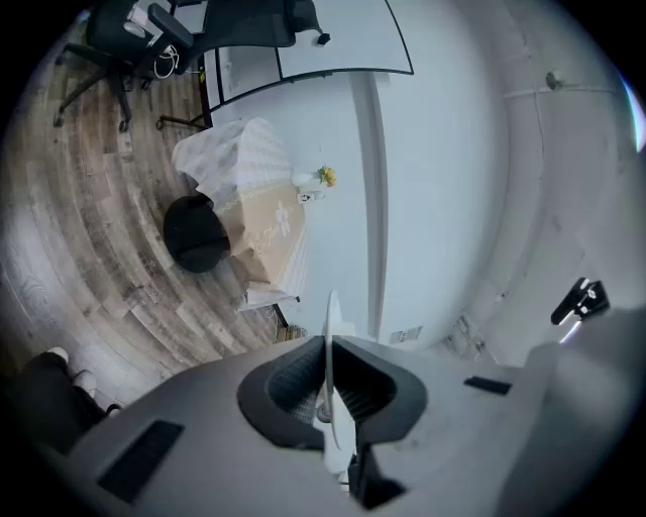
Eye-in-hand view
The surface at <403, 200> is at a depth of 1.05 m.
The surface at <450, 226> is at a depth of 1.12 m.
The surface at <433, 135> is at a depth of 0.78 m.
The surface at <365, 317> is at a depth of 1.88 m.
The surface at <422, 265> is at a depth of 1.32 m.
The surface at <323, 310> is at a depth of 1.80 m.
